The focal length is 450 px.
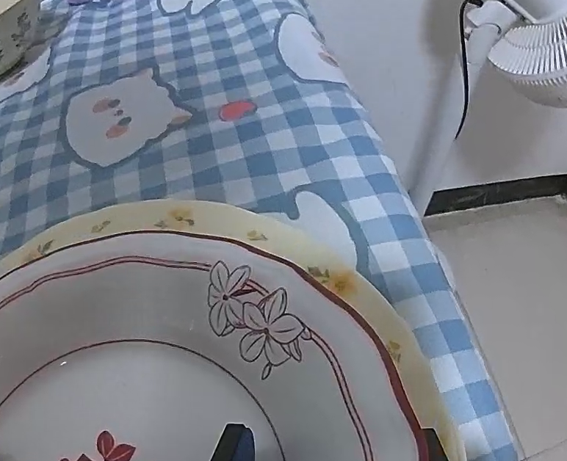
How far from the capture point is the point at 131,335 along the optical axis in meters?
0.147

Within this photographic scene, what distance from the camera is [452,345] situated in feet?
0.574

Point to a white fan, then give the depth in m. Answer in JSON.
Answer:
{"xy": [560, 20], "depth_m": 0.430}

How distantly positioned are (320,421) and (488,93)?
887 mm

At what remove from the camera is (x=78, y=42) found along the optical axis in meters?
0.353

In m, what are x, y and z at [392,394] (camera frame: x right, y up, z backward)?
(0.026, -0.039, -0.100)

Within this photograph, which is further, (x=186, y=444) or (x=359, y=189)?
(x=359, y=189)

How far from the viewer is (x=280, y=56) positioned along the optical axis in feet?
0.998

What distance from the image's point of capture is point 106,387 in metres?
0.138

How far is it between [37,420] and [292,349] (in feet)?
0.308

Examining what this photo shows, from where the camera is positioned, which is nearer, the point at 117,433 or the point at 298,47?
the point at 117,433

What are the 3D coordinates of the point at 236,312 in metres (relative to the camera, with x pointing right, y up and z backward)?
(-0.014, -0.025, -0.135)

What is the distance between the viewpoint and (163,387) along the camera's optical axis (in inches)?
5.40

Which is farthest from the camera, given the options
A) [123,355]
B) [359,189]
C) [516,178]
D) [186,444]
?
[516,178]

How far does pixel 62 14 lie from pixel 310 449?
1.648ft

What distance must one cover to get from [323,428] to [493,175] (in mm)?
1097

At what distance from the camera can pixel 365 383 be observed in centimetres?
10.5

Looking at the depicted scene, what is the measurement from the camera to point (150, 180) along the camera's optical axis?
9.43 inches
